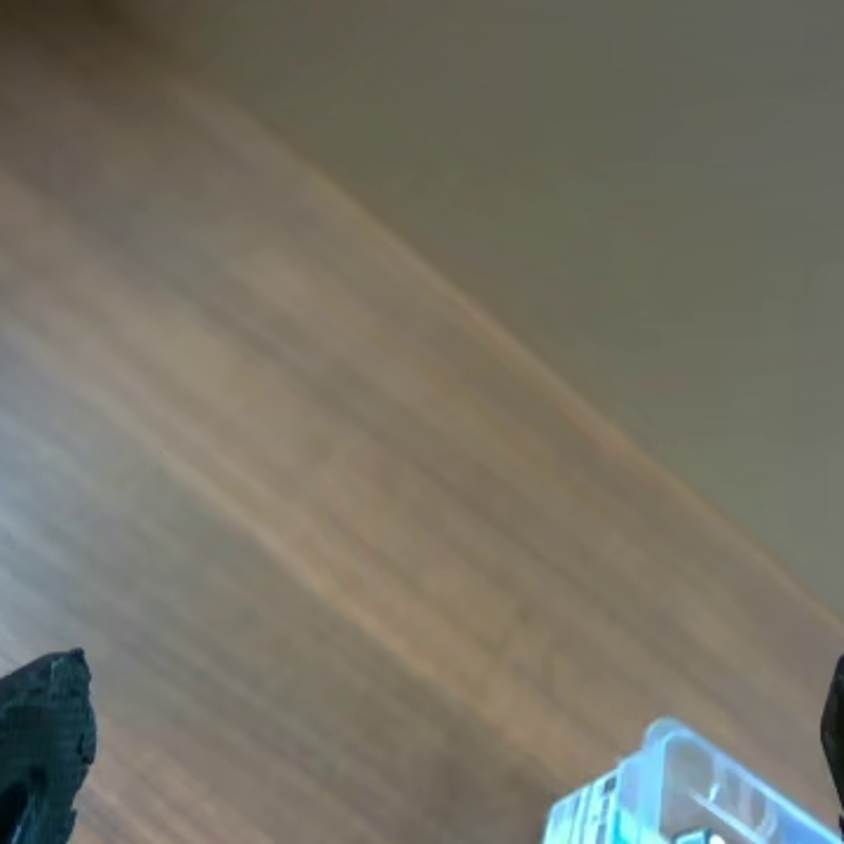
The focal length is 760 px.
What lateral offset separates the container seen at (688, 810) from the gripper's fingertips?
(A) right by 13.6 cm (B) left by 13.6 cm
(A)
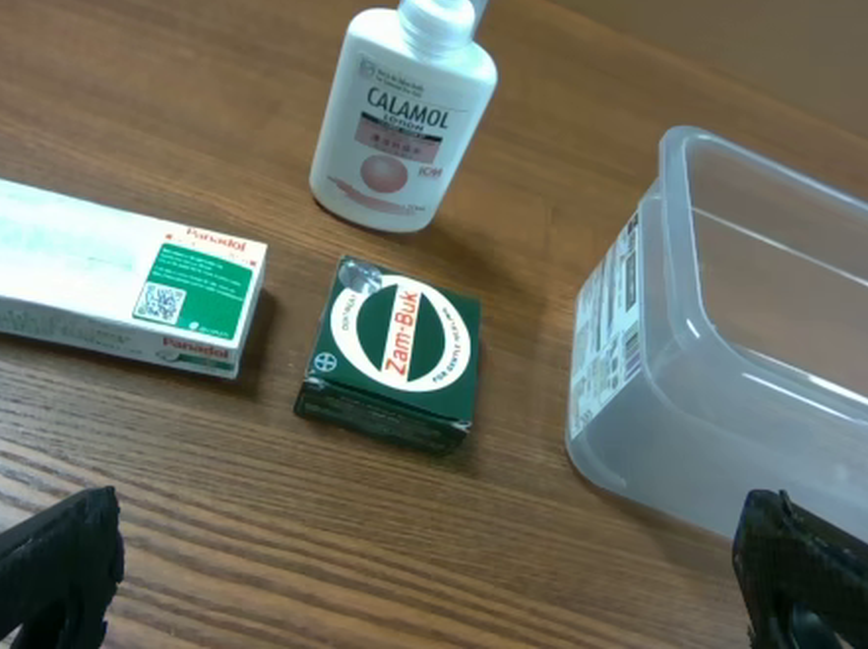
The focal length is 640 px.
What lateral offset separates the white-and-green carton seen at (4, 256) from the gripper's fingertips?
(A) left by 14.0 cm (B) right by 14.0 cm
(A)
